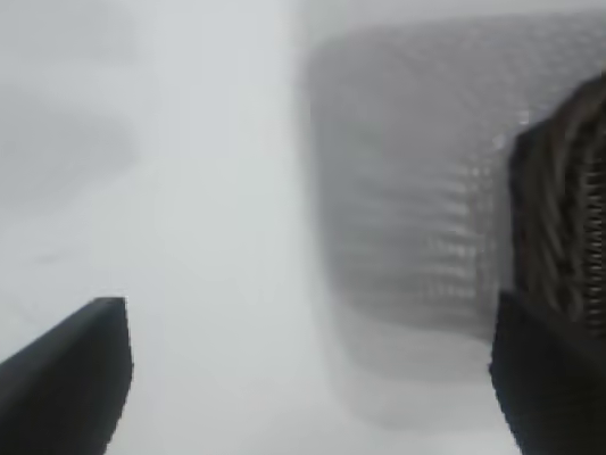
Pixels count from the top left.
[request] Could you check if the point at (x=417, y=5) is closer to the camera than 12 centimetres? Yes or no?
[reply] no
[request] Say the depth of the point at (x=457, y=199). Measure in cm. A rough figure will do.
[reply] 30 centimetres, roughly.
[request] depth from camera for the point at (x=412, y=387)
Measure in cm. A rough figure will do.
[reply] It's 33 centimetres away.
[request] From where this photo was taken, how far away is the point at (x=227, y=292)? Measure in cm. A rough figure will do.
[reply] Its depth is about 31 centimetres.
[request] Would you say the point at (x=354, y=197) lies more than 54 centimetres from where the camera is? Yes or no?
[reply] no
